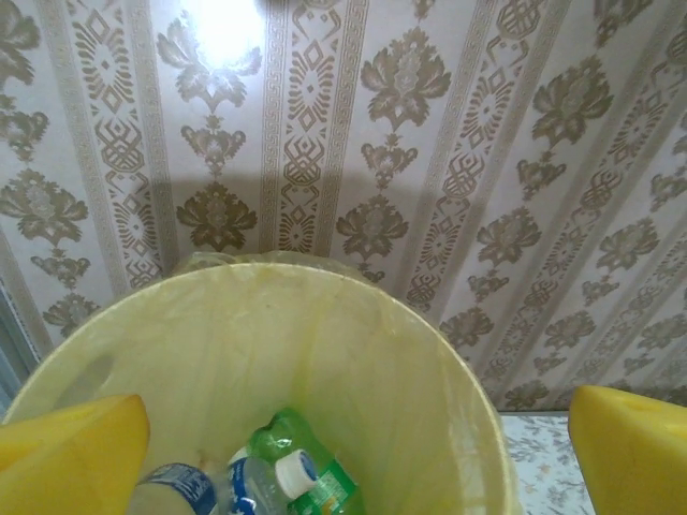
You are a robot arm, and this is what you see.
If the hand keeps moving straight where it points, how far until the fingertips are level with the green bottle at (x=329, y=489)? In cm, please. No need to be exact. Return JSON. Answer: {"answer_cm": 16}
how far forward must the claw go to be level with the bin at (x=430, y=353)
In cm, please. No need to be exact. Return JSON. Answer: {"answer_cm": 17}
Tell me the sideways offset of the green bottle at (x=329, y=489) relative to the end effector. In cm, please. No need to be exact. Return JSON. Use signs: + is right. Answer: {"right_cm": -2}
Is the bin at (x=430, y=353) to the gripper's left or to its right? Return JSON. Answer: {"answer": "right"}
